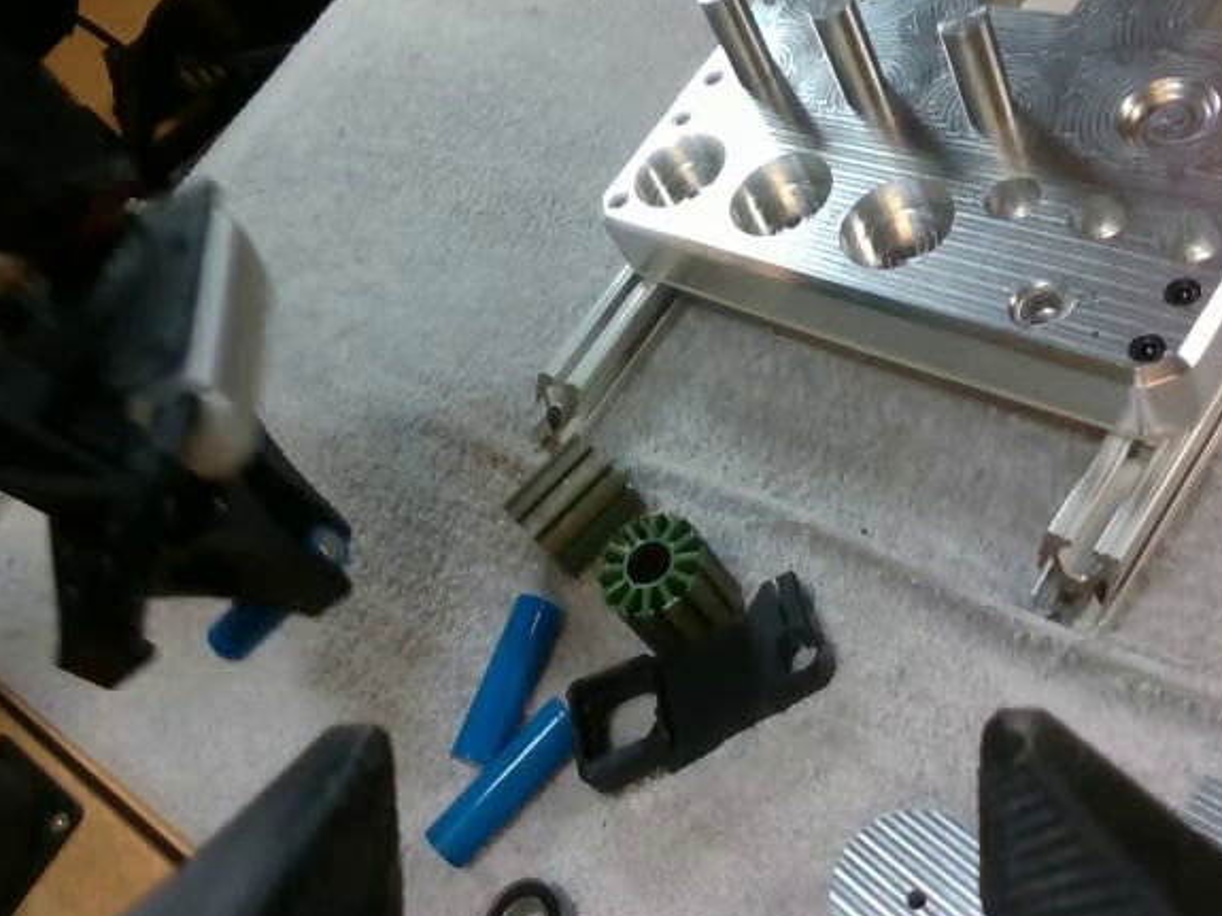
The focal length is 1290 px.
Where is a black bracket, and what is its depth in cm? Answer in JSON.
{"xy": [744, 674], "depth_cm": 43.4}
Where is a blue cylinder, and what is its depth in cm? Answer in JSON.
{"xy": [536, 753], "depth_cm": 45.1}
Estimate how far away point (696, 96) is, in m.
0.54
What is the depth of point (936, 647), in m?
0.42
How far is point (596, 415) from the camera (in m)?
0.54
